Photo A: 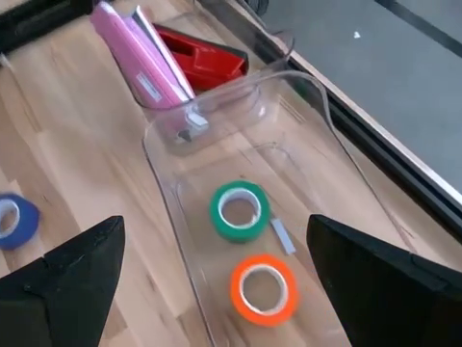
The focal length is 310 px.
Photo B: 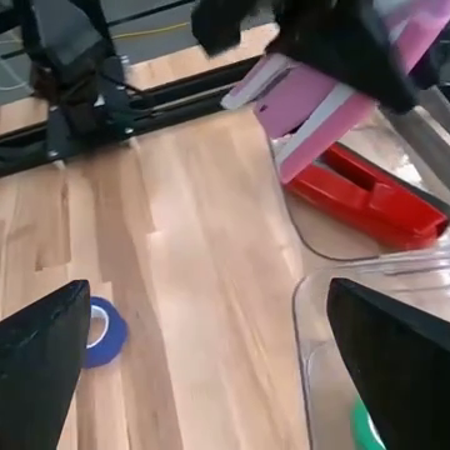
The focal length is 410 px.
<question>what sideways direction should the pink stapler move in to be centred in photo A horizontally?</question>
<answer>Right.</answer>
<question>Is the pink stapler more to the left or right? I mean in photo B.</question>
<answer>Right.</answer>
